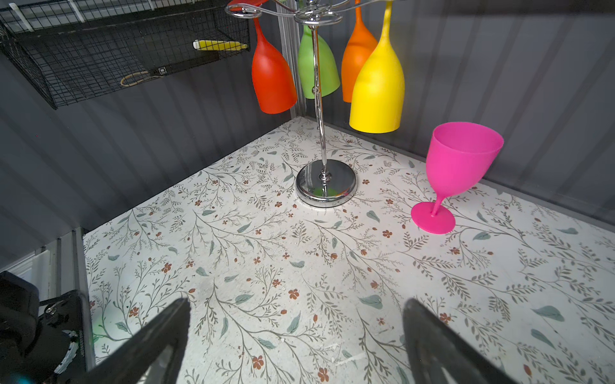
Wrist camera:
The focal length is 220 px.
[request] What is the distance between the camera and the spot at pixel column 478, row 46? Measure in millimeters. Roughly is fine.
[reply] Approx. 397 mm
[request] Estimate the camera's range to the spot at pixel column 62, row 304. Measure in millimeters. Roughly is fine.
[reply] Approx. 380 mm
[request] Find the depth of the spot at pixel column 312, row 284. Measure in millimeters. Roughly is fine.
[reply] Approx. 357 mm
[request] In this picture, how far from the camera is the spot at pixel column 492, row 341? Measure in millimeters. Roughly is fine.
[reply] Approx. 275 mm
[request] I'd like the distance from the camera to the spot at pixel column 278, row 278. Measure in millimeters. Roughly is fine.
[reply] Approx. 372 mm
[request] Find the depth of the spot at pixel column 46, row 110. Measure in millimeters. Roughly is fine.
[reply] Approx. 426 mm
